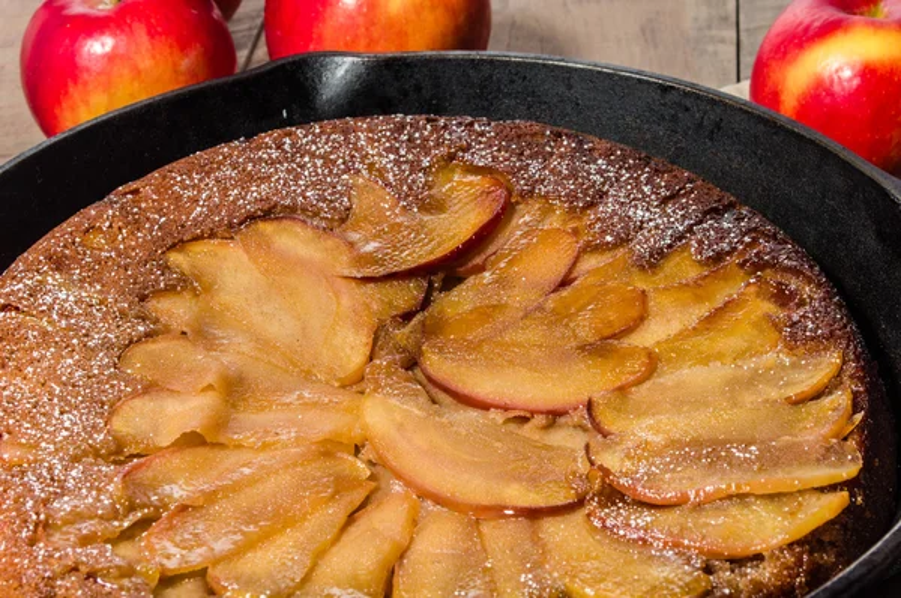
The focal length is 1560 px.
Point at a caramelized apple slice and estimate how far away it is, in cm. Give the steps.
Position in the image: (721, 466)
Opposite edges: (592, 463), (859, 463)
Apparent size = 859 - 592 = 267 px
Real size ≈ 6.8 cm
Depth = focal length · real size / apparent size = 1560 · 6.8 / 267 = 39.7 cm
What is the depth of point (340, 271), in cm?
47.4
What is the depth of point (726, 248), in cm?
47.8
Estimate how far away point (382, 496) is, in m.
0.410
